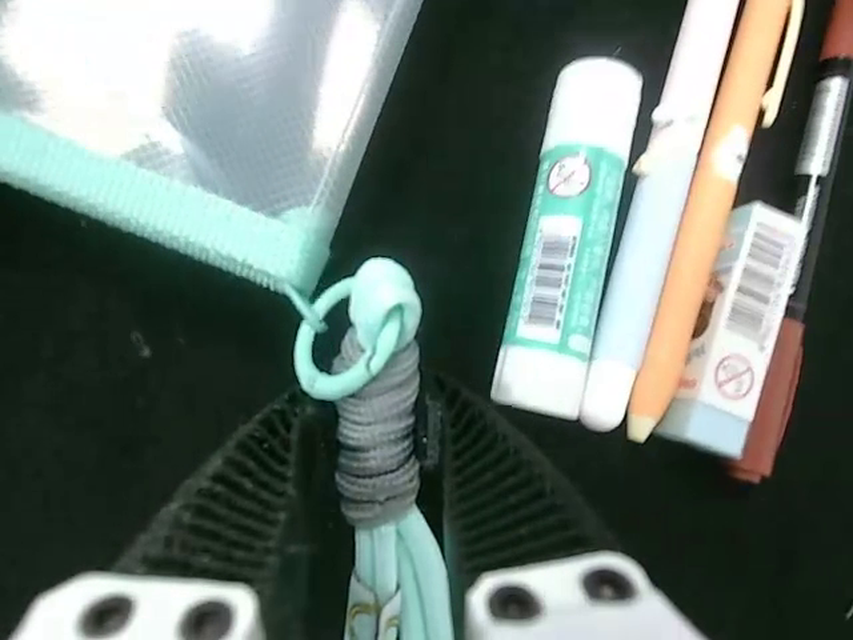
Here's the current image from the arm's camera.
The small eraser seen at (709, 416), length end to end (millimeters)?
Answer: Around 60 millimeters
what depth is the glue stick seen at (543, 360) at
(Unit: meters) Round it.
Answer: Around 0.13 meters
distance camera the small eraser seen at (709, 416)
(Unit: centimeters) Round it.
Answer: Around 14 centimeters
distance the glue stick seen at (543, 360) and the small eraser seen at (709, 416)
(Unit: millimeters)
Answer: Around 42 millimeters
